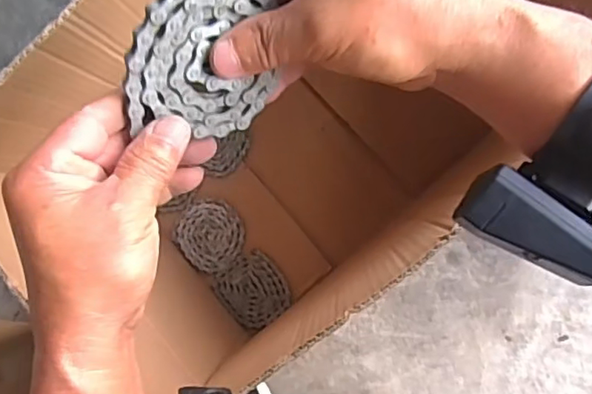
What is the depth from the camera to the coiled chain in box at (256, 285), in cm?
79.1
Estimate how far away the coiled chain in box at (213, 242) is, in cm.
80.2
